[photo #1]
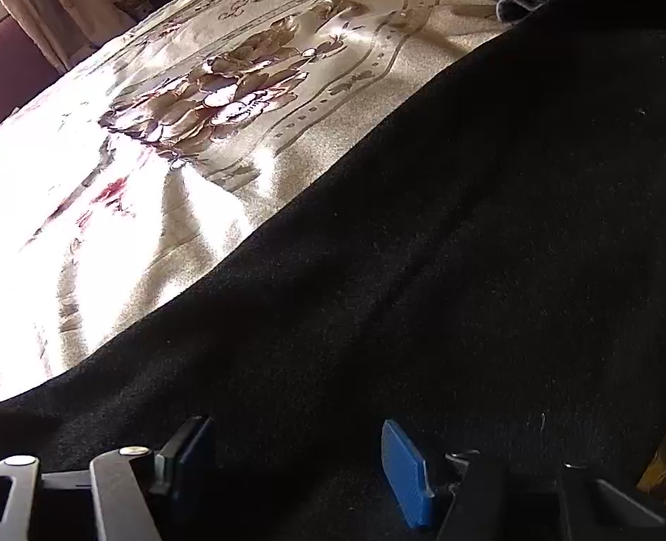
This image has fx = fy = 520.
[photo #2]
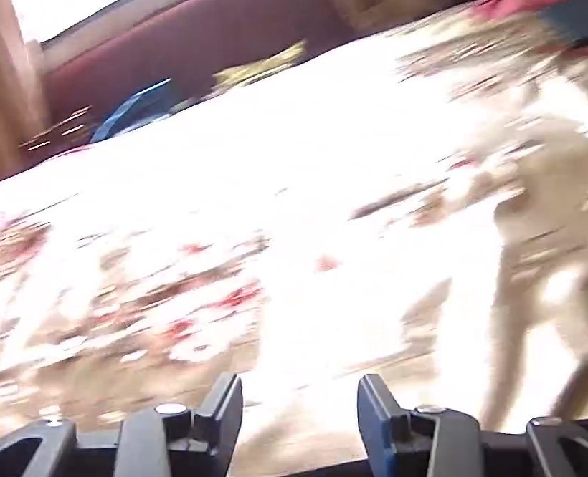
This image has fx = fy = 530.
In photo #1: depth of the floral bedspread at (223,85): 457mm
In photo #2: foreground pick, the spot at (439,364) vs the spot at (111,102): the spot at (439,364)
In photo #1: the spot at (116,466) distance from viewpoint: 90mm
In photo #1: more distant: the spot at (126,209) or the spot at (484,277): the spot at (126,209)
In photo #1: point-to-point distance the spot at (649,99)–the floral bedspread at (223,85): 363mm
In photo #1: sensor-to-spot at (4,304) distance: 330mm
